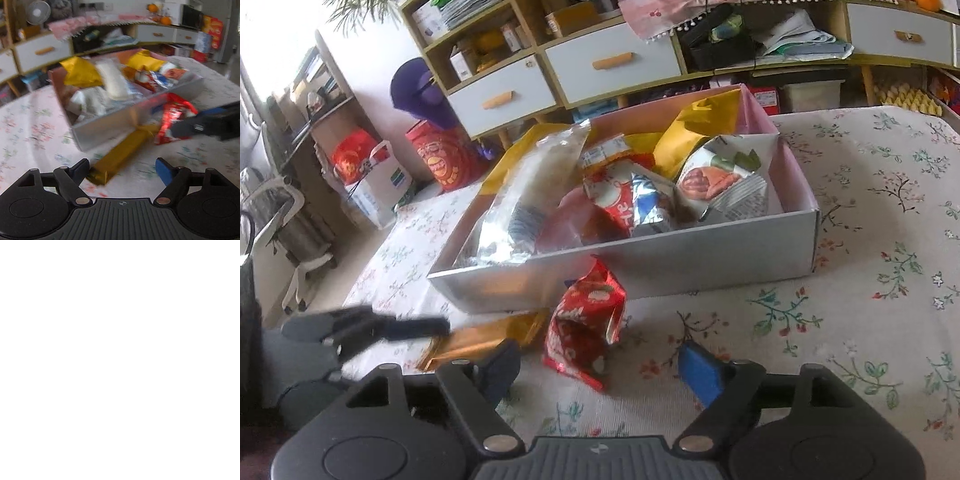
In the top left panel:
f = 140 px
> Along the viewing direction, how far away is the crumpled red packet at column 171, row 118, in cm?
16.7 centimetres.
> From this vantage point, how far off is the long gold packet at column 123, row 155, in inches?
5.6 inches, roughly.
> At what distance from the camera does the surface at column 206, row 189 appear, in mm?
About 58 millimetres.
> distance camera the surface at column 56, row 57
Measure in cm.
78.1 centimetres or so.
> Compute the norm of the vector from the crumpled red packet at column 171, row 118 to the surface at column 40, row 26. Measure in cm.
My estimate is 104.9 centimetres.
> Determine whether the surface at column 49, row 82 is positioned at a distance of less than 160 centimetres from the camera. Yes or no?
Yes
